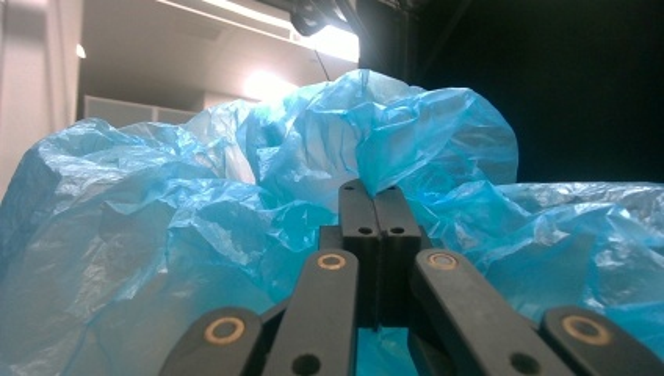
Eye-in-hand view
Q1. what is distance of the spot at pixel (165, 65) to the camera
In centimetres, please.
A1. 216.0 cm

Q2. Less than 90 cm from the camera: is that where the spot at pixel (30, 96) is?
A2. no

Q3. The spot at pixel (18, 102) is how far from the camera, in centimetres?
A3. 112.0 cm

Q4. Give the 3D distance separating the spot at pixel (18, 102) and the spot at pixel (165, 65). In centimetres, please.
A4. 115.6 cm

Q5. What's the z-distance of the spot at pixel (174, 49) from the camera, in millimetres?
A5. 2059 mm

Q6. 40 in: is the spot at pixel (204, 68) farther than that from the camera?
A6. yes

